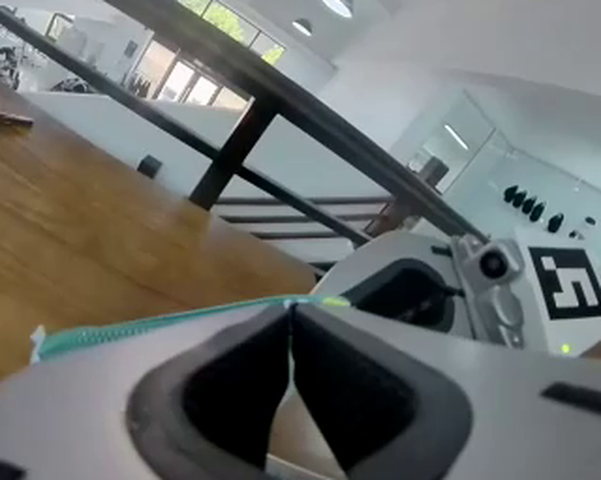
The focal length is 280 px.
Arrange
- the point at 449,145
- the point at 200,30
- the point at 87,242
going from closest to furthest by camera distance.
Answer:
the point at 87,242, the point at 200,30, the point at 449,145

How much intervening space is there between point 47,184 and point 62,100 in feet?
6.98

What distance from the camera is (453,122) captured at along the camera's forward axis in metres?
3.17

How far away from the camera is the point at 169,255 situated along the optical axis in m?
0.38

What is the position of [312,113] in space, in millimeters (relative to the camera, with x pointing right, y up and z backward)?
(27, 256, -535)

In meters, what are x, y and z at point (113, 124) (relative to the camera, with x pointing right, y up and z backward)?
(-1.408, 0.799, -1.738)

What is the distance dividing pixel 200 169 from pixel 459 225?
1898 mm

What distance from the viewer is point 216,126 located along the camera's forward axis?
1935 mm

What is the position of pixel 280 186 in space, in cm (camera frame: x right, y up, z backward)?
(-4.8, 13.1, -68.8)

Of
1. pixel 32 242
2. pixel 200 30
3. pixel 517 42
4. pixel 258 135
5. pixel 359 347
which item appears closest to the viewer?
pixel 359 347

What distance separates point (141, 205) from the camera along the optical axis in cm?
40.4

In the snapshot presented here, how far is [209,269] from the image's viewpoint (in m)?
0.42

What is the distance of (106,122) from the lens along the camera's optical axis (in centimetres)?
171.4

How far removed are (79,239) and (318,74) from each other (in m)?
6.73

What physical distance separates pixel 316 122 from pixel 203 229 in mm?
311

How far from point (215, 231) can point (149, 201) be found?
12.4cm

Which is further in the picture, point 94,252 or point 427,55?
point 427,55

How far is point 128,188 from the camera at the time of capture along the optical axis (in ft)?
1.33

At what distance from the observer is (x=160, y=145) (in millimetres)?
1923

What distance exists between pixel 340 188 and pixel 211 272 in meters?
2.17

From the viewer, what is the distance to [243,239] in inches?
20.87

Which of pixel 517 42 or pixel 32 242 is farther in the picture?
pixel 517 42

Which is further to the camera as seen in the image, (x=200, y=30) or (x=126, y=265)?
(x=200, y=30)
